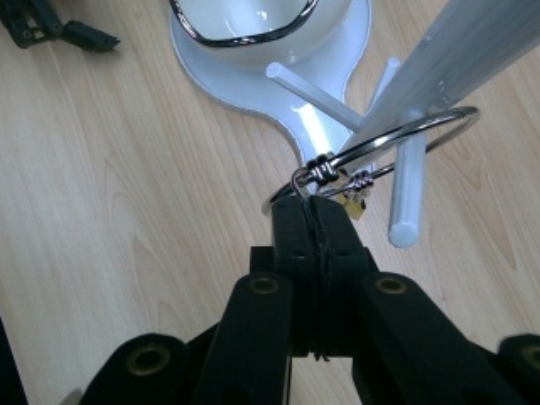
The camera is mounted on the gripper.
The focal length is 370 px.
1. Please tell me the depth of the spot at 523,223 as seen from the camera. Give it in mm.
295 millimeters
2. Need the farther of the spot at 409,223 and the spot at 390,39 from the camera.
the spot at 390,39
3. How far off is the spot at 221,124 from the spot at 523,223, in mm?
261 millimeters
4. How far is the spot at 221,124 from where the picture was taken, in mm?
308 millimeters
